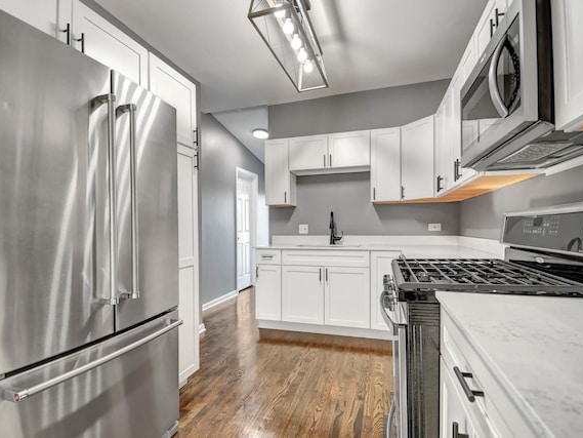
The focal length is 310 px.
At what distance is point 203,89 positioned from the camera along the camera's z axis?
3.52m

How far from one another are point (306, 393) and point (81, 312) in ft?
5.00

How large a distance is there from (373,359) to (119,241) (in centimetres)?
219

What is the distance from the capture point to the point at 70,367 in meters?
1.07

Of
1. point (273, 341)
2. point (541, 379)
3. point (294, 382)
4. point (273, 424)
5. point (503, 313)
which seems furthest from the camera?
point (273, 341)

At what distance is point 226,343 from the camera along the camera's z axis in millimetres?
2966

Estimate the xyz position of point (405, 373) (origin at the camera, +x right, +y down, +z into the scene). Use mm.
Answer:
(399, 543, 1080)

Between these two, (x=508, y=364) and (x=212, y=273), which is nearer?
(x=508, y=364)

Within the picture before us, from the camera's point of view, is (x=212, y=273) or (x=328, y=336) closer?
(x=328, y=336)

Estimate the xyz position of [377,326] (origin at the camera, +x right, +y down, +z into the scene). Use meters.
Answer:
(0.82, 1.02, 2.93)

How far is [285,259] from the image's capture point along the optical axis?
3207 millimetres

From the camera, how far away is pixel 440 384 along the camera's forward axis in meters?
1.02

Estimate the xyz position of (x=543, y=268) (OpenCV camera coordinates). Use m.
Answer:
(1.05, 0.20, 1.28)

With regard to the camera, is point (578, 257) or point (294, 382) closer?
point (578, 257)

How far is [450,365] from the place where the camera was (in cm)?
90

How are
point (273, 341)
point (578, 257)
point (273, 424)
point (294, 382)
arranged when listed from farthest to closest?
point (273, 341) → point (294, 382) → point (273, 424) → point (578, 257)

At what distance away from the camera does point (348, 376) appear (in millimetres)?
2278

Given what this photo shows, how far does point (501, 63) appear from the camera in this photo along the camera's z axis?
1.09 m

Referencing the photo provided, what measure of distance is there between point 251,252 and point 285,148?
2.64m

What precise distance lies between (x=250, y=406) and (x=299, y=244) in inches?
80.1

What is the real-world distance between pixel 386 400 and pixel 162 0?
3.08 metres

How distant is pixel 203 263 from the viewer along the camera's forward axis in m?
4.05

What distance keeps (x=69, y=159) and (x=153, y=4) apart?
1.74 m
